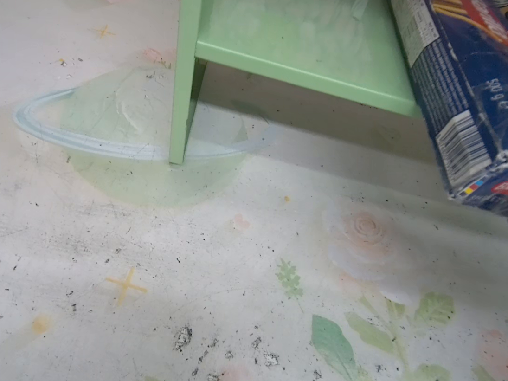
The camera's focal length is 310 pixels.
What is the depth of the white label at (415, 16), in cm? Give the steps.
Real span ≈ 2.7 cm
Edge pixels: (396, 22), (429, 12)
Span in the image = √((429 − 396)² + (22 − 12)²) = 34 px
Distance = focal length × real span ÷ span in the image = 310 × 2.7 ÷ 34 = 24.6 cm
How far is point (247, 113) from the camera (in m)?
0.36
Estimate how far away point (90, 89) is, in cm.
34.1
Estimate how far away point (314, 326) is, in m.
0.25
